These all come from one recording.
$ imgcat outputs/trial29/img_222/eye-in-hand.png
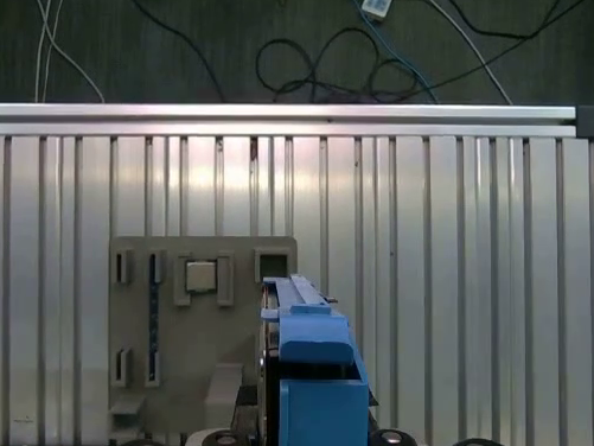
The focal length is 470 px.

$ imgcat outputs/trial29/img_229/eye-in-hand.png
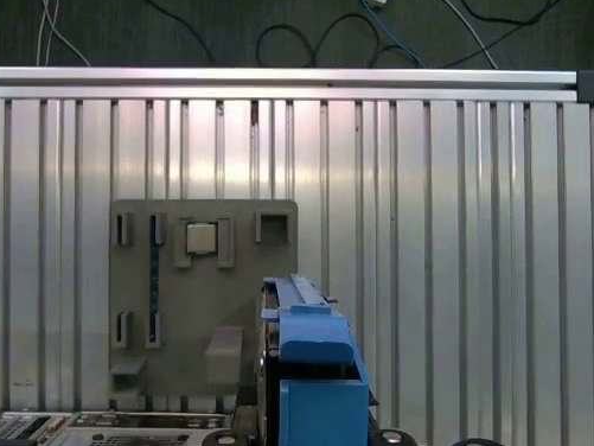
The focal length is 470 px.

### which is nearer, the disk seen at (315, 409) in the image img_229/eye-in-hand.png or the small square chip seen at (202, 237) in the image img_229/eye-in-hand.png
disk

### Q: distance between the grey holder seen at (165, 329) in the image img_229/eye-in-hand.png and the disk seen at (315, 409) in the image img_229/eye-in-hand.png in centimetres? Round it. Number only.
44

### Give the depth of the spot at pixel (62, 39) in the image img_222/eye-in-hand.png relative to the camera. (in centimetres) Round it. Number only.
134

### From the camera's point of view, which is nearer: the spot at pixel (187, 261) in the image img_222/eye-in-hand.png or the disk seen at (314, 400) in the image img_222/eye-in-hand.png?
disk seen at (314, 400) in the image img_222/eye-in-hand.png

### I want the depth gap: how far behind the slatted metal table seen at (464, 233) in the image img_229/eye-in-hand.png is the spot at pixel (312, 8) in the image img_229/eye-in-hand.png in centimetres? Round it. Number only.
84

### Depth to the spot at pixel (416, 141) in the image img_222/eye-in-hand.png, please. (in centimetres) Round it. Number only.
56

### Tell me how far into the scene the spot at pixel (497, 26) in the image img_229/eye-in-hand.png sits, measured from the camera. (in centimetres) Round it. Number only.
146

